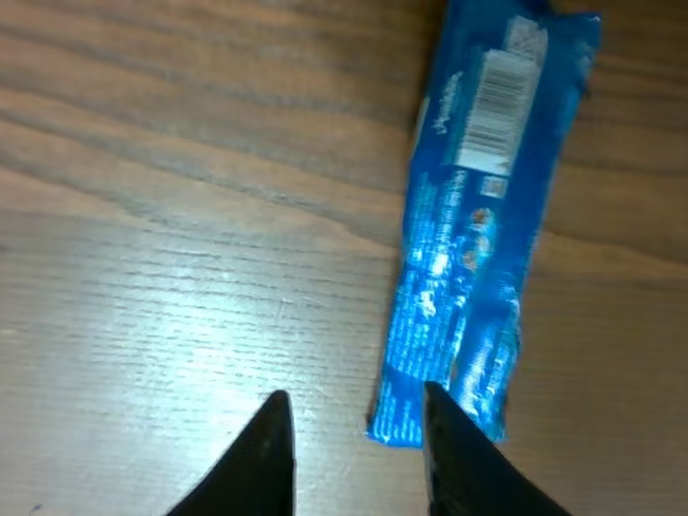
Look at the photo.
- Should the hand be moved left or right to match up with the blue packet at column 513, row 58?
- Right.
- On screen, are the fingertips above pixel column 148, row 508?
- Yes.
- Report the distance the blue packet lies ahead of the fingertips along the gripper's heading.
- About 9.6 centimeters.
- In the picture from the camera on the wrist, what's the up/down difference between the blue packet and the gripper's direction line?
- Up 6.7 centimeters.
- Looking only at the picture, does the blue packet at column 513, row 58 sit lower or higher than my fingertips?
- Higher.
